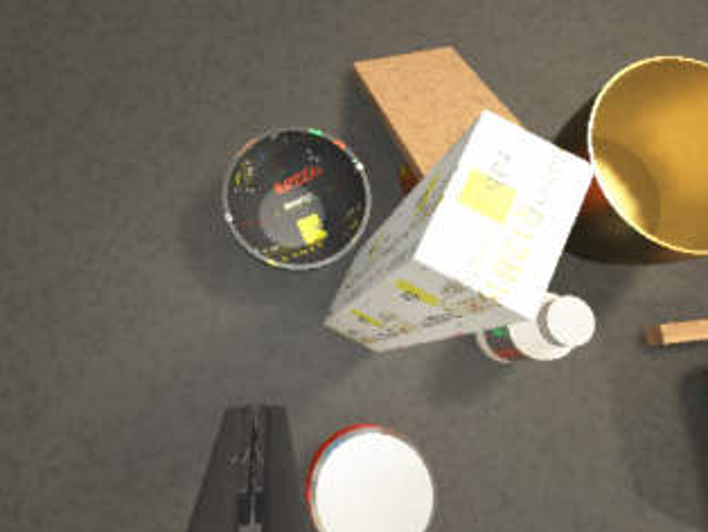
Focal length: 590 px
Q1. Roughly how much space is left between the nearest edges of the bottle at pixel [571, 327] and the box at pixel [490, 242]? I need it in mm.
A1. 59 millimetres

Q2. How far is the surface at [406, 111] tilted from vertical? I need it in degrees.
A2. 58°

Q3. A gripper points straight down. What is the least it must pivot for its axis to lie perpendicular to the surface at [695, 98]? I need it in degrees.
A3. 87°

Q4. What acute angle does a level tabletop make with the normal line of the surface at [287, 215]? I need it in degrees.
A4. 90°

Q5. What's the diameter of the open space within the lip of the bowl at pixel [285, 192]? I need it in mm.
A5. 96 millimetres

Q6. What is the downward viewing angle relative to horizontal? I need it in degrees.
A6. 75°

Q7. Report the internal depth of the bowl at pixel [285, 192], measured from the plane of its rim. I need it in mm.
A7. 48 millimetres

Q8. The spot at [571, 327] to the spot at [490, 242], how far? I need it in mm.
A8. 186 millimetres

